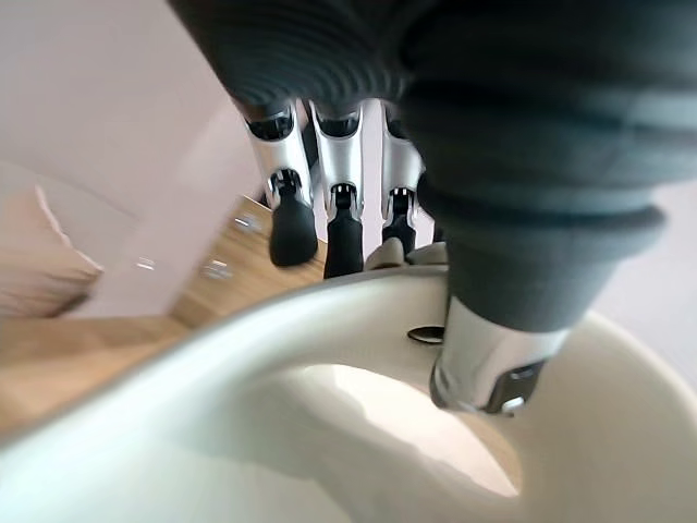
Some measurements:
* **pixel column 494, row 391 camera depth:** 2.6 in
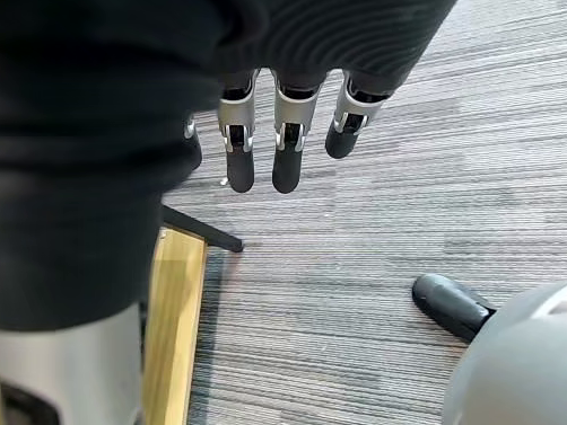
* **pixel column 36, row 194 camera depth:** 1.7 in
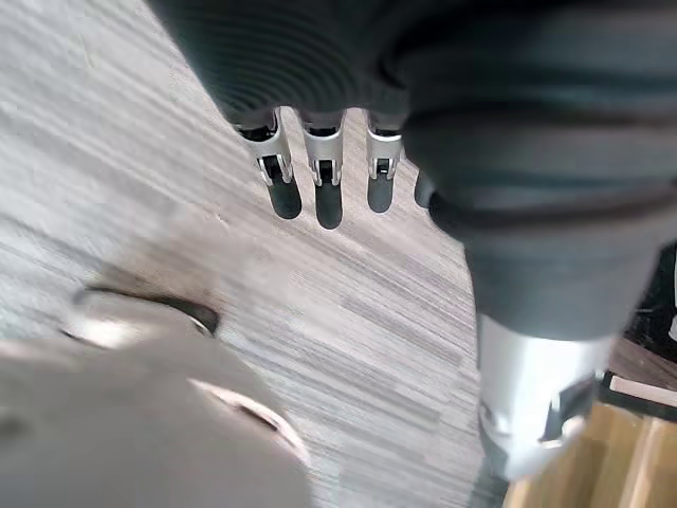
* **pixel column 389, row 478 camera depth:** 24.5 in
